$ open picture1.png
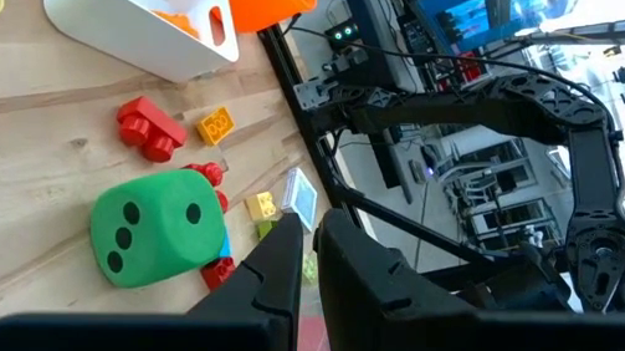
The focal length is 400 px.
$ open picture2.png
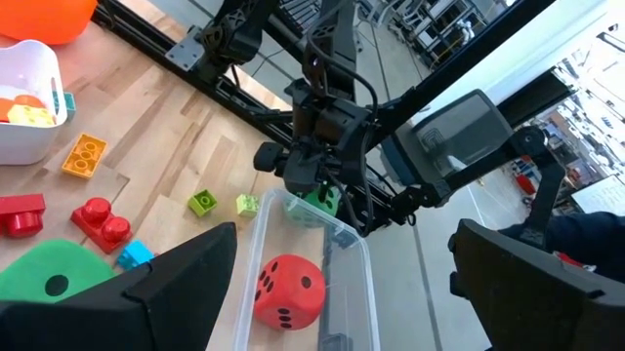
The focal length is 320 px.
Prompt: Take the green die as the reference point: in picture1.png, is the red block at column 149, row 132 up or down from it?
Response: Up.

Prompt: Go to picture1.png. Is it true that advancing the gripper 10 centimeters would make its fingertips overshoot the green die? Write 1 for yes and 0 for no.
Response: 0

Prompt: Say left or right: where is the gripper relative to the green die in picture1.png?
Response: Right.

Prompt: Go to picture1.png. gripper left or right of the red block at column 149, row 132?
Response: Right.

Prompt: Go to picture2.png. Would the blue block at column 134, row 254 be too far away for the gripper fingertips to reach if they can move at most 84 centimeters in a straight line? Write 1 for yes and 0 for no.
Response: 0

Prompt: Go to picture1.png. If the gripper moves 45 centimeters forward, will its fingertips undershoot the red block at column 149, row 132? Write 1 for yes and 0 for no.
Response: 0

